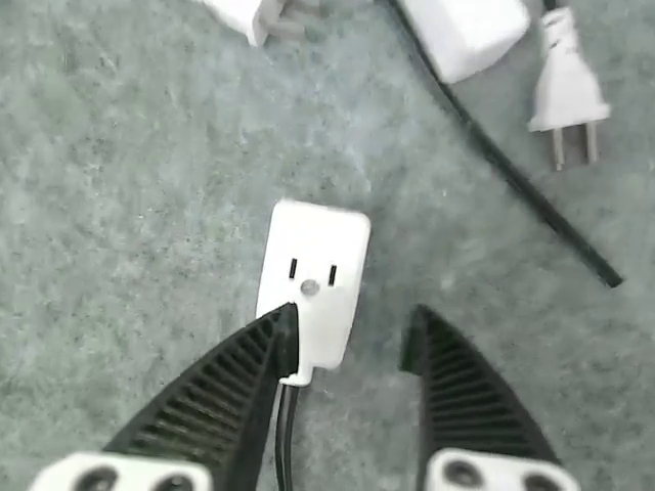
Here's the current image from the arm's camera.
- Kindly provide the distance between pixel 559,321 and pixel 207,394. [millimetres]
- Approx. 131 mm
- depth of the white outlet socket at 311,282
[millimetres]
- Approx. 147 mm
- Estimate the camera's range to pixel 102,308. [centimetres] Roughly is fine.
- Approx. 15 cm
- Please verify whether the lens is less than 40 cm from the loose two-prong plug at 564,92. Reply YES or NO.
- YES
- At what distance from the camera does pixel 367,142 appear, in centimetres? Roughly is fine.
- Approx. 16 cm
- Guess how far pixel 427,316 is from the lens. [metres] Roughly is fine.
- Approx. 0.12 m
